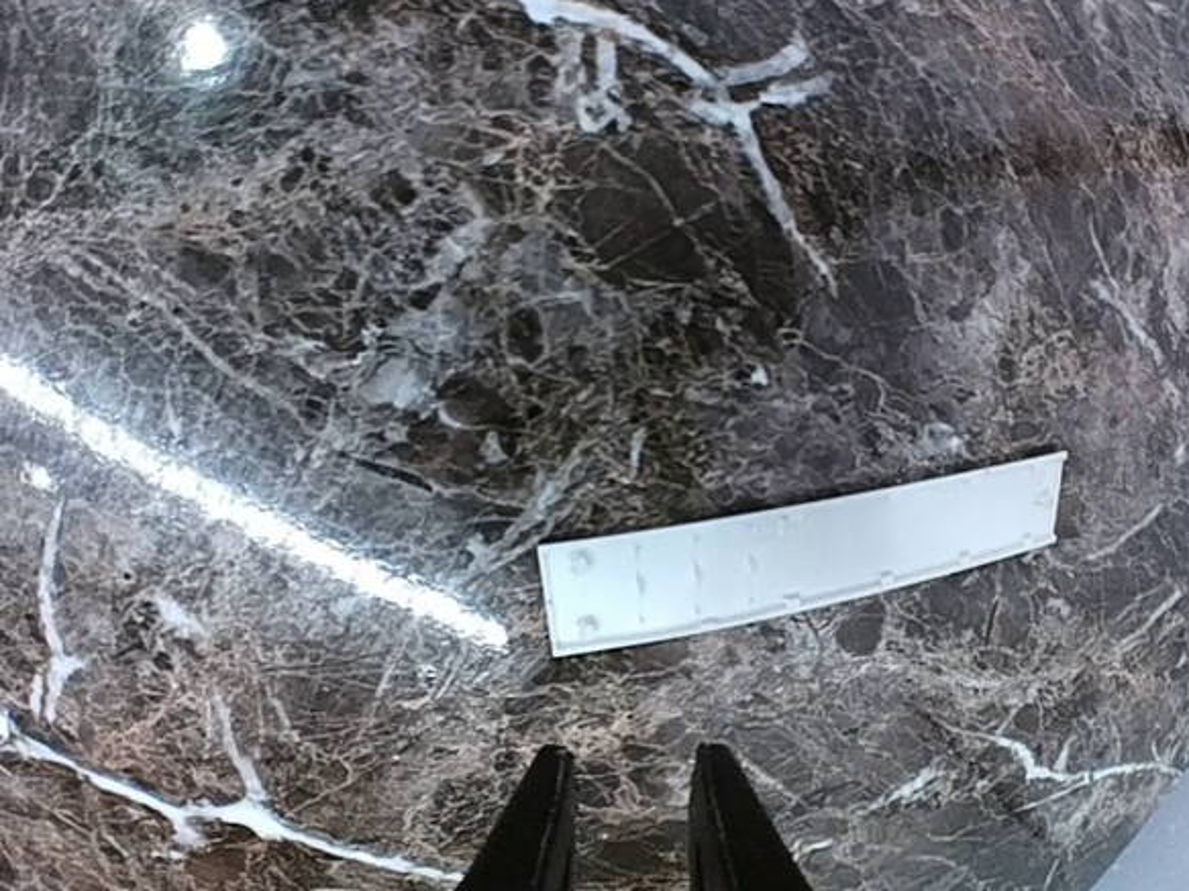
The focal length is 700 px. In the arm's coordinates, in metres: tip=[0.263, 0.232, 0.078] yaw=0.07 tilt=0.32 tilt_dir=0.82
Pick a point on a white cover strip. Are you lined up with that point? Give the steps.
White cover strip: pixel (649, 586)
Where the gripper would land: (570, 590)
Error right in the picture ≈ 0.018 m
Error up in the picture ≈ 0.000 m
Picture right, in the arm's axes = (cos(yaw), sin(yaw)) = (cos(0.07), sin(0.07)) = (0.998, 0.070)
Picture up, in the arm's axes = (-sin(yaw), cos(yaw)) = (-0.070, 0.998)
Move = error right × picture right + error up × picture up = 0.018 × (0.998, 0.070) + 0.000 × (-0.070, 0.998) = (0.018, 0.001) m
Target = tip + move = (0.263, 0.232) + (0.018, 0.001) = (0.281, 0.233) m
Length of the move = √(0.018² + 0.001²) = 0.018 m
Lined up (within 0.02 m)? 0.018 < 0.02, so yes
